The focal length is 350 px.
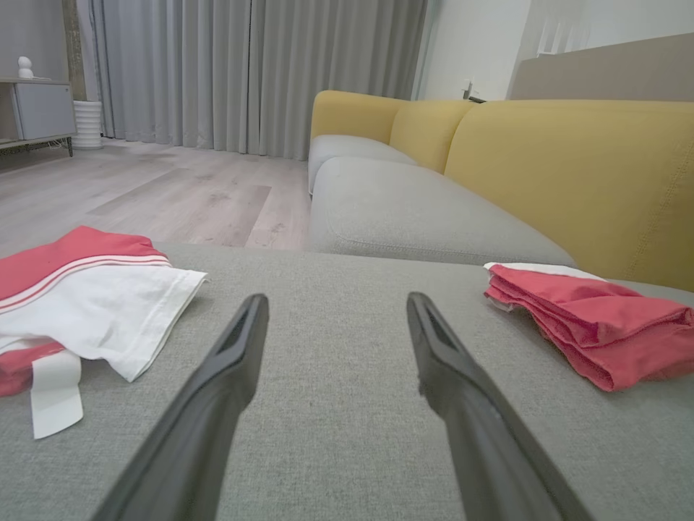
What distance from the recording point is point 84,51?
2.837m

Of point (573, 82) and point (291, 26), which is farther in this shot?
point (291, 26)

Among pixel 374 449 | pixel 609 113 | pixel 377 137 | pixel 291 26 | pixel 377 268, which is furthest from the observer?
pixel 291 26

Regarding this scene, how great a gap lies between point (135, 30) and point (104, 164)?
161.7 cm

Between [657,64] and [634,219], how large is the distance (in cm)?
68.5

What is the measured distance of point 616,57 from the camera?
47.59 inches

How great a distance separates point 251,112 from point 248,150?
0.367m

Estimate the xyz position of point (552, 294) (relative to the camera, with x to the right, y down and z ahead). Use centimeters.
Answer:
(19.1, 3.2, 33.0)

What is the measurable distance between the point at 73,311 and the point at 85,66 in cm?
358.5

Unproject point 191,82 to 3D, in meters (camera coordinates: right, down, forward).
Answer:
(-1.473, -1.691, 3.347)

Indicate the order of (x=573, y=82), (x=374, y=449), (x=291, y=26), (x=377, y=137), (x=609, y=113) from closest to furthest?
(x=374, y=449) < (x=609, y=113) < (x=573, y=82) < (x=377, y=137) < (x=291, y=26)

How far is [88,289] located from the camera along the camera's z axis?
0.865ft

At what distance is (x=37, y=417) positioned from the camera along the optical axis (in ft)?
0.626

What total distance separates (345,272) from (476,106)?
149.0 centimetres

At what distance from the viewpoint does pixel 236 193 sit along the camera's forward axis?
7.093 ft

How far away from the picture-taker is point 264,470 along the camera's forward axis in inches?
7.41

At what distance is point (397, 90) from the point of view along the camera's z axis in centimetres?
358.6

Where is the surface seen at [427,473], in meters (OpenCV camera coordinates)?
(0.047, 0.124, 0.200)

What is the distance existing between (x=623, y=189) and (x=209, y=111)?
3567 mm

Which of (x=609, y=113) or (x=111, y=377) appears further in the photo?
(x=609, y=113)

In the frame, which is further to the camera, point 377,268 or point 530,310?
point 377,268

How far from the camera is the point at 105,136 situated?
11.187ft

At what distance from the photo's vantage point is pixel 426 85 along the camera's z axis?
3.138m
